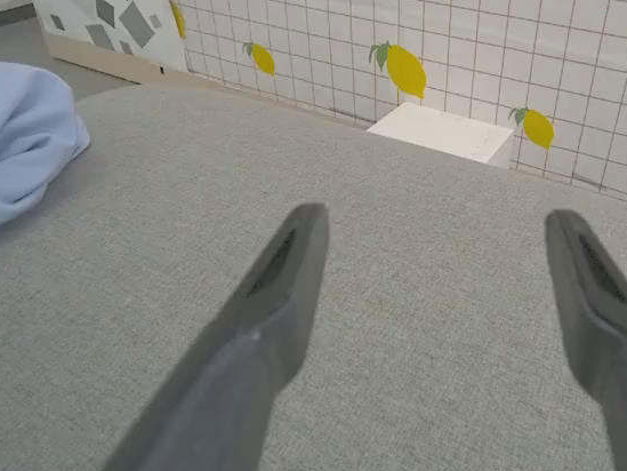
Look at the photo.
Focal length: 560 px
Is pixel (x=508, y=416) more in the foreground than pixel (x=367, y=111)?
Answer: yep
Which is closer to where the photo was taken from, pixel (x=358, y=56) or pixel (x=533, y=228)?
Answer: pixel (x=533, y=228)
What's the depth of pixel (x=59, y=96) in this frame?
Answer: approx. 40.8 centimeters
Which lies at a shorter distance from the camera: pixel (x=8, y=321) or pixel (x=127, y=127)?
Answer: pixel (x=8, y=321)
Work out how far pixel (x=358, y=56) is from pixel (x=127, y=127).
Answer: approx. 62.0 centimeters
Can you measure pixel (x=533, y=228) to pixel (x=367, y=111)?
Answer: approx. 77.6 centimeters
